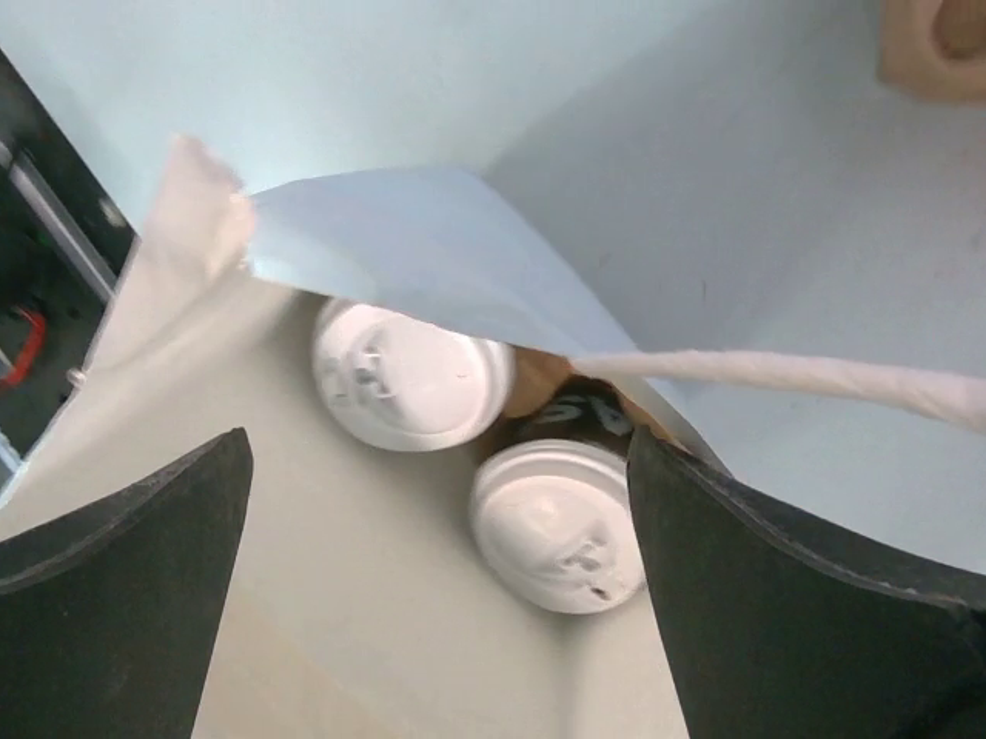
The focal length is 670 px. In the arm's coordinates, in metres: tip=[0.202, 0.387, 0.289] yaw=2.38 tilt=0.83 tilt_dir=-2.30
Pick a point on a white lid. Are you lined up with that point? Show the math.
White lid: at (550, 496)
Going straight down, the gripper lands at: (453, 367)
Offset right in the picture ~ 0.044 m
Offset up in the picture ~ -0.049 m
Picture right, in the arm's axes = (cos(yaw), sin(yaw)) = (cos(2.38), sin(2.38)) = (-0.724, 0.690)
Picture up, in the arm's axes = (-sin(yaw), cos(yaw)) = (-0.690, -0.724)
Move = offset right * picture right + offset up * picture up = 0.044 * (-0.724, 0.690) + (-0.049) * (-0.690, -0.724) = (0.002, 0.066) m
Goal = tip + move = (0.202, 0.387) + (0.002, 0.066) = (0.204, 0.453) m
Distance to move = sqrt(0.002**2 + 0.066**2) = 0.066 m
Lined up (within 0.02 m)? 0.066 >= 0.02, so no
